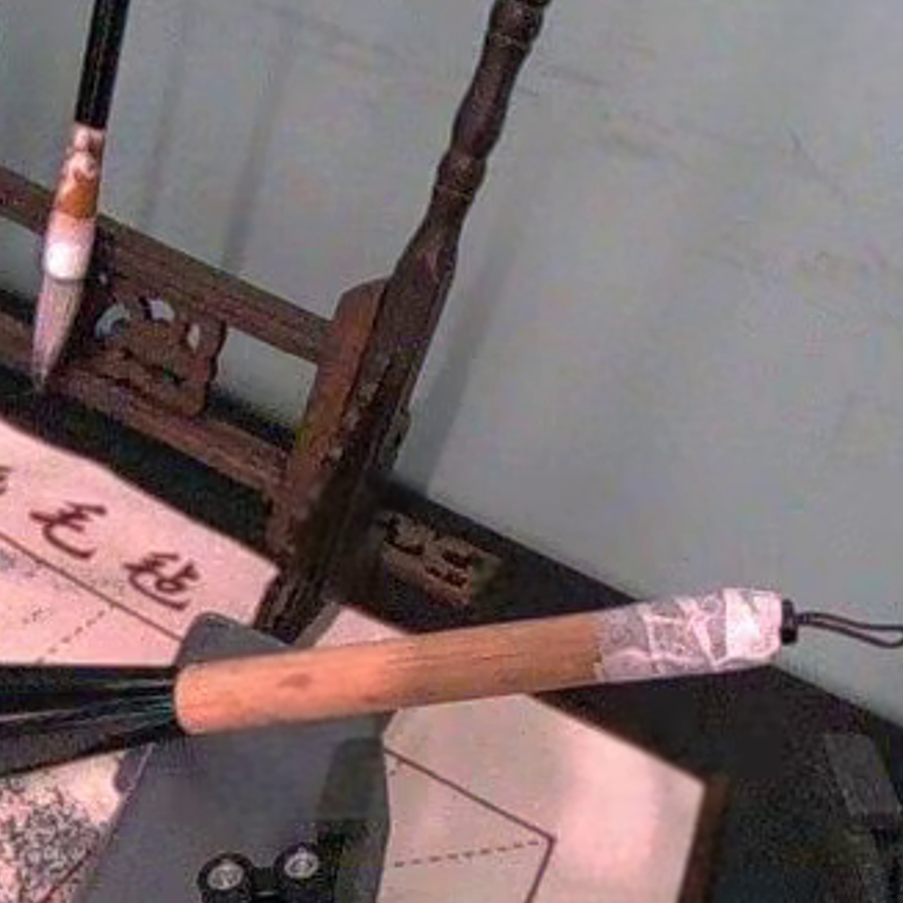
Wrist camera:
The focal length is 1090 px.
Question: The handle near [730, 630]: how wide (m)? Digits only.
Answer: 0.013

Question: Along whichever side is longest, how long is the handle near [730, 630] (m)? Digits only.
Answer: 0.116

Question: How far from the camera would you say the handle near [730, 630] is (m)? Digits only.
Answer: 0.191

